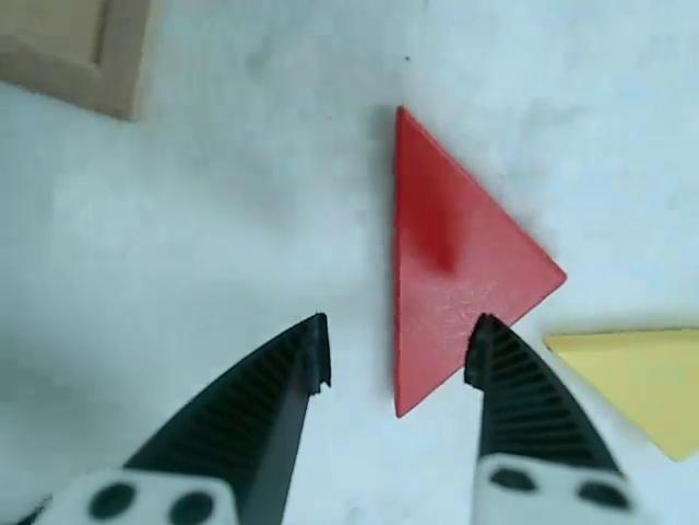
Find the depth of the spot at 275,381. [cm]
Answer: Somewhere near 10.4 centimeters.
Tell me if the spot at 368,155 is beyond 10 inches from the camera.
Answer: no
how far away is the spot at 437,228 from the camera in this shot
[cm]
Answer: I'd say 14.1 centimeters.
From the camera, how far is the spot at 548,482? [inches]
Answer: 3.0 inches, roughly.
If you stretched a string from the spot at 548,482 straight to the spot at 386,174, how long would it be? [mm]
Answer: That's roughly 86 millimeters.
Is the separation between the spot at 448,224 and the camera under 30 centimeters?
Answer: yes
